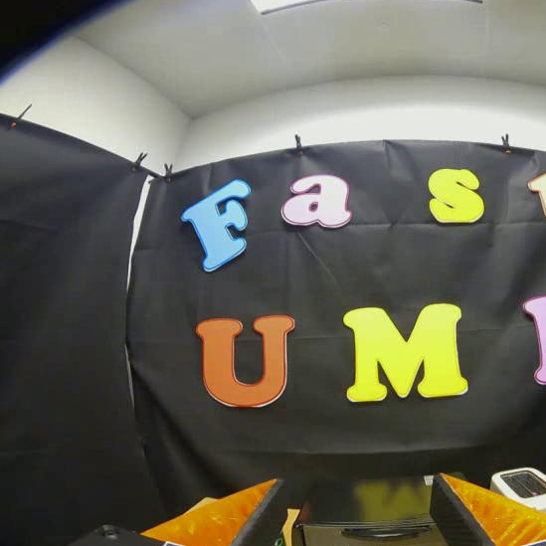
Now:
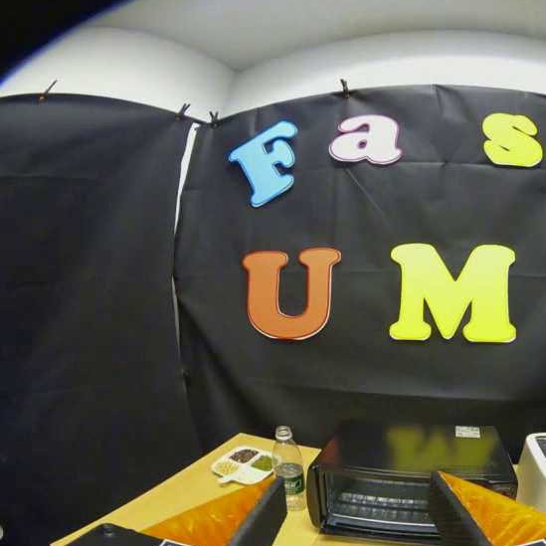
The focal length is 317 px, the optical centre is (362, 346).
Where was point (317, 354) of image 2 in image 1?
[277, 421]
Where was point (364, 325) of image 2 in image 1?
[321, 390]
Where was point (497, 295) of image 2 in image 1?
[447, 352]
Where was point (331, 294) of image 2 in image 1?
[287, 362]
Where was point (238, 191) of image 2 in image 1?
[190, 254]
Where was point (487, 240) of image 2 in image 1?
[435, 299]
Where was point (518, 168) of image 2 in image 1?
[461, 225]
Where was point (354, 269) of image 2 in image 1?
[308, 335]
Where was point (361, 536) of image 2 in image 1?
out of view
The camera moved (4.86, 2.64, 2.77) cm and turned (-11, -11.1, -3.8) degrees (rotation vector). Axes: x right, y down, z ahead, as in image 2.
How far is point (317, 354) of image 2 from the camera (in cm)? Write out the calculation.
In image 1: (277, 421)
Lens distortion: too large to triangulate
Depth ≈ 86.2 cm
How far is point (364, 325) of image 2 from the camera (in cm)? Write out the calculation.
In image 1: (321, 390)
Lens distortion: too large to triangulate
Depth ≈ 82.9 cm
